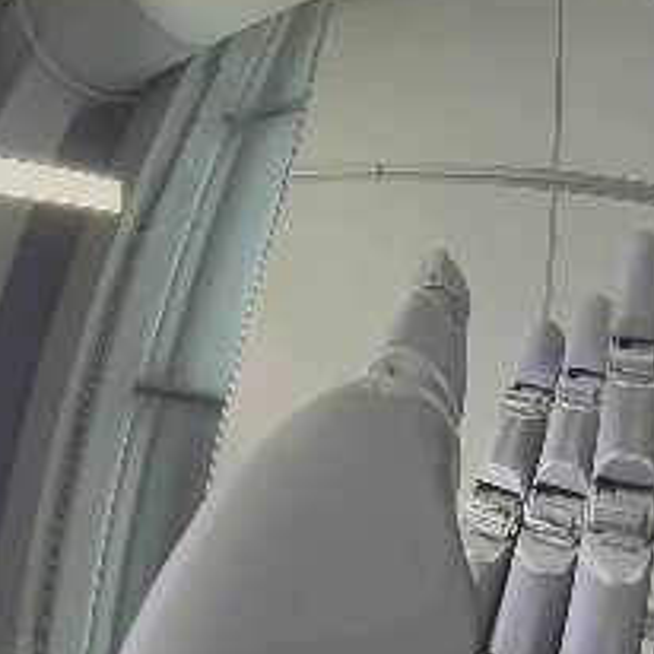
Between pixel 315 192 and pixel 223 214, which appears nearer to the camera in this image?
pixel 315 192

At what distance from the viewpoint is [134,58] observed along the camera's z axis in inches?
70.58

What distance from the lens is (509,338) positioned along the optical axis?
3.044 feet

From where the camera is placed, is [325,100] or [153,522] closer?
[325,100]

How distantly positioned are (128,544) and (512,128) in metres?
2.132

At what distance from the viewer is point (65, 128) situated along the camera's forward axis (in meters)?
2.000

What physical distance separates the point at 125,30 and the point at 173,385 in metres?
1.287

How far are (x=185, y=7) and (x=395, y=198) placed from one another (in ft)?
3.586

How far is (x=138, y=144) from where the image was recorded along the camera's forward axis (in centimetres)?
205.5

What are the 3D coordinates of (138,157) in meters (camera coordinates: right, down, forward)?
(-0.937, -0.685, 2.015)

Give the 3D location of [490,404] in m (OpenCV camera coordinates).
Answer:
(0.356, 0.131, 0.879)

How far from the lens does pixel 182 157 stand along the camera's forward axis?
7.072ft

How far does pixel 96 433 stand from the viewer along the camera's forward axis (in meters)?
1.868

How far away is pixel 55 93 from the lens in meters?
1.909

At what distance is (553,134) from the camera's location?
1026 mm

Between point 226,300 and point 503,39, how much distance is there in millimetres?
1404

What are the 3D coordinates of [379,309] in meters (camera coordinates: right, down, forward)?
(0.135, -0.037, 1.113)

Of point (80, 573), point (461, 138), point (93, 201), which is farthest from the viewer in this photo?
point (80, 573)

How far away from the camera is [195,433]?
1866mm

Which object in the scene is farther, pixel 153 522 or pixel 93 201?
pixel 153 522

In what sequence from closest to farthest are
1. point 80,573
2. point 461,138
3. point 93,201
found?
1. point 461,138
2. point 93,201
3. point 80,573

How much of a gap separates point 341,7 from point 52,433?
181.9 cm

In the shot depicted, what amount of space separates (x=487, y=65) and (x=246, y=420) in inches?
44.06
